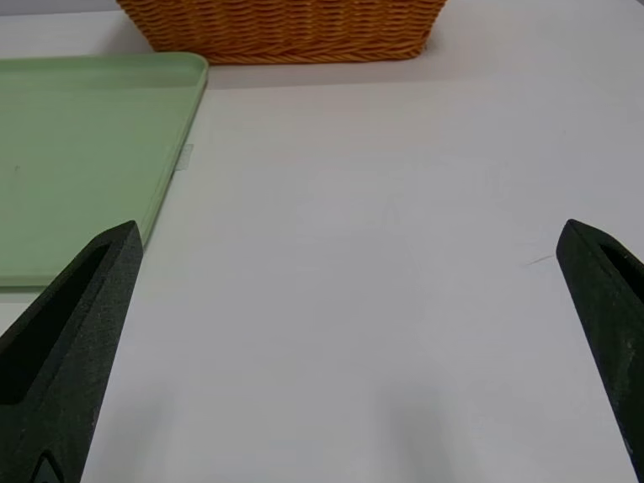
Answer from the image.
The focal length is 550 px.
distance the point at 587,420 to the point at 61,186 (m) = 0.303
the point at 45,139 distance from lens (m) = 0.373
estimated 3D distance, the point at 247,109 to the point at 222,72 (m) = 0.072
